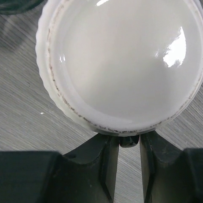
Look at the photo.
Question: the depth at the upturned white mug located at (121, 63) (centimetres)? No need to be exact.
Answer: Roughly 10 cm from the viewpoint.

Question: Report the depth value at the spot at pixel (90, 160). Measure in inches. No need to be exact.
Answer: Close to 3 in.

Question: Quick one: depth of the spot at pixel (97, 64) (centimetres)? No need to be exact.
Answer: It's 10 cm away.

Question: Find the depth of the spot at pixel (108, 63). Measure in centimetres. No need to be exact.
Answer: Roughly 10 cm from the viewpoint.

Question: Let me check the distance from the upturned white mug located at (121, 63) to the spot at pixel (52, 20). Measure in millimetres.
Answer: 39 mm

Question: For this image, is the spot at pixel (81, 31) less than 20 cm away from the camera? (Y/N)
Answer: Y.

